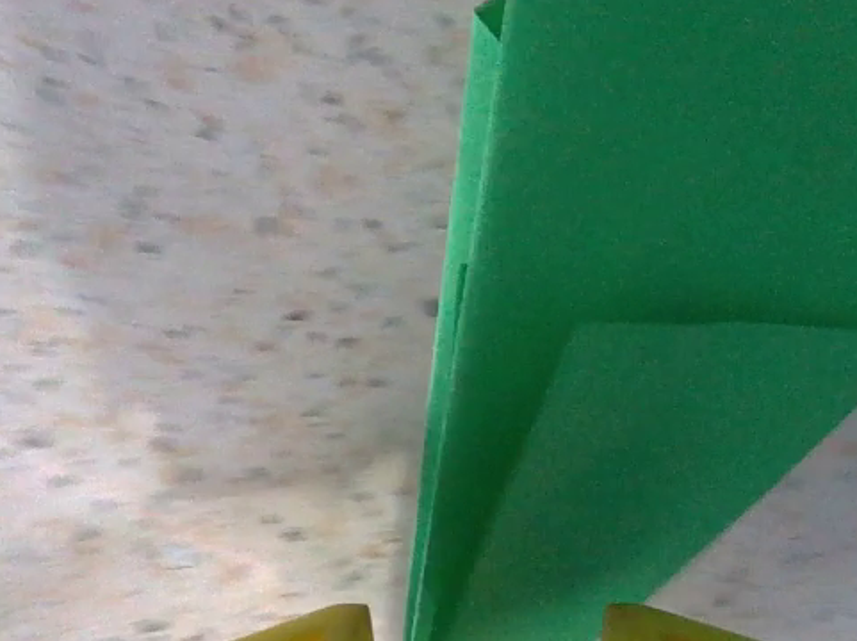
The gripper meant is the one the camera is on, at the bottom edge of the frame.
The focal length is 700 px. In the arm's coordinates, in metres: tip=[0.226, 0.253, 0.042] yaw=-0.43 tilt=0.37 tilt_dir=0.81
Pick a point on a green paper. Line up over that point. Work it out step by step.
Green paper: pixel (713, 134)
Where the gripper would land: (476, 601)
Gap right in the picture ≈ 0.036 m
Gap up in the picture ≈ 0.069 m
Picture right, in the arm's axes = (cos(yaw), sin(yaw)) = (cos(-0.43), sin(-0.43)) = (0.909, -0.417)
Picture up, in the arm's axes = (-sin(yaw), cos(yaw)) = (0.417, 0.909)
Move = gap right · picture right + gap up · picture up = 0.036 · (0.909, -0.417) + 0.069 · (0.417, 0.909) = (0.061, 0.048) m
Goal = tip + move = (0.226, 0.253) + (0.061, 0.048) = (0.287, 0.301) m
Length of the move = √(0.061² + 0.048²) = 0.078 m
Lined up before moving (within 0.02 m)? 0.078 ≥ 0.02, so no
